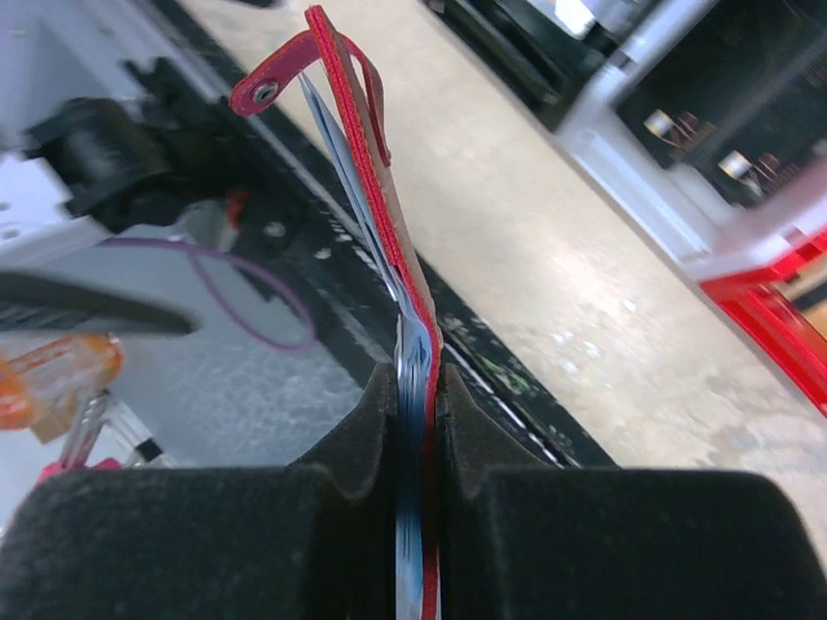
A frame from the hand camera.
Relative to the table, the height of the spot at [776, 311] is 4.0 cm.
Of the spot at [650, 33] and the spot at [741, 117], the spot at [650, 33] is higher.
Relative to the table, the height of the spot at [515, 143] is 0.0 cm.
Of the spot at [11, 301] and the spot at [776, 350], the spot at [776, 350] is lower.
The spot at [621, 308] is 0.0 cm above the table.
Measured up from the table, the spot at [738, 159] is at 2.2 cm.
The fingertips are 23.9 cm off the table.
